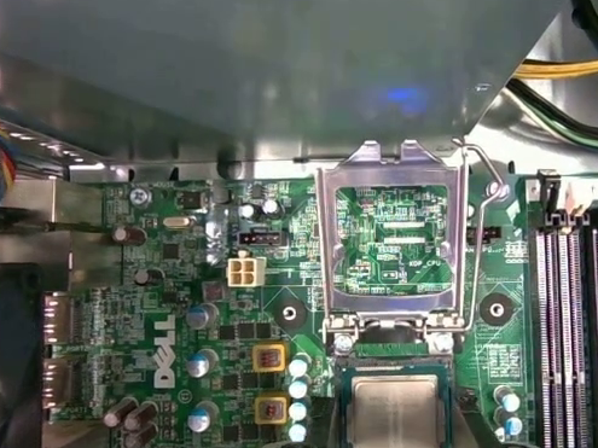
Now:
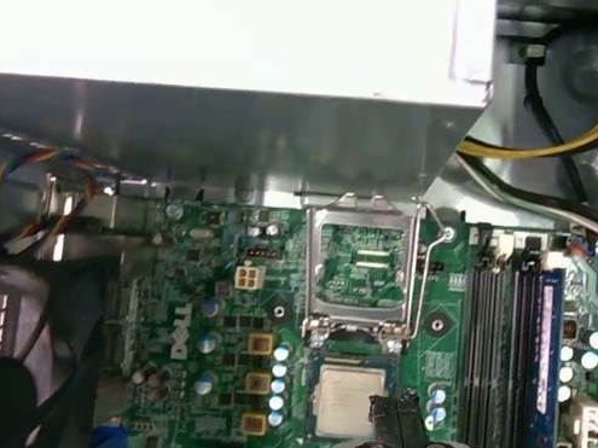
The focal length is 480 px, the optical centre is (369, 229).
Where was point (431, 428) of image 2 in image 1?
[504, 441]
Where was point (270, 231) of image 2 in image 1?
[267, 208]
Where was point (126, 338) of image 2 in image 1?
[93, 368]
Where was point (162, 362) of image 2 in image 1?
[144, 395]
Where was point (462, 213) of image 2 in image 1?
[509, 164]
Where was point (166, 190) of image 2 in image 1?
[129, 173]
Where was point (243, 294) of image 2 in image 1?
[240, 295]
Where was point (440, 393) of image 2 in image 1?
[510, 398]
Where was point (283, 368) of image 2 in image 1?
[302, 387]
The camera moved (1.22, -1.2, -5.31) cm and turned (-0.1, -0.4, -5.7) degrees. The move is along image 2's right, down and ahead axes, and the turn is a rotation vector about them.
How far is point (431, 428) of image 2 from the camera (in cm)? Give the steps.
Match in image 1: (504, 441)
Lens distortion: small
With the camera's turn undone = (504, 441) rotated by (0.1, 0.4, 5.7) degrees = (486, 453)
Shift in x = 486 − 431 = 55 px
Pixels from centre = 486 − 369 = 117 px
Depth = (focal length × move right − pixels from centre × move ahead) / shift = (480 × 1.22 − 117 × (-5.31)) / 55 = (585.6 − (-621.27)) / 55 = 1206.87 / 55 = 21.9 cm
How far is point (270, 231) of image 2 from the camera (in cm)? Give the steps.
Match in image 1: (267, 208)
Lens distortion: small
With the camera's turn undone = (267, 208) rotated by (0.1, 0.4, 5.7) degrees = (273, 197)
Shift in y = 197 − 231 = -34 px
Pixels from centre = 197 − 229 = -32 px
Depth = (focal length × move down − pixels from centre × move ahead) / shift = (480 × (-1.2) − (-32) × (-5.31)) / (-34) = (-576 − 169.92) / (-34) = -745.92 / (-34) = 21.9 cm
